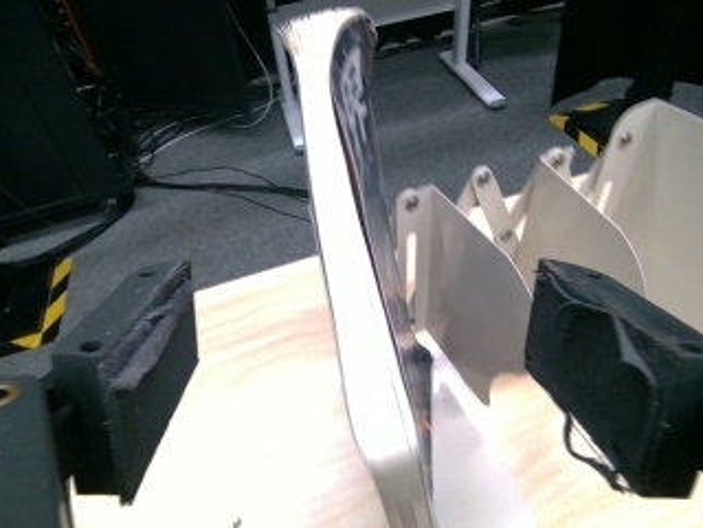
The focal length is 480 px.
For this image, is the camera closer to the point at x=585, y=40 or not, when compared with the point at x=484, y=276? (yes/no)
No.
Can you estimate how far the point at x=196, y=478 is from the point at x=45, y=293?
1311 mm.
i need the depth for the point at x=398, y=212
275 mm.
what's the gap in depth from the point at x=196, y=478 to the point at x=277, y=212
1247 mm.
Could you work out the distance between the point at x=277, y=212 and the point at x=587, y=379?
1522 mm.
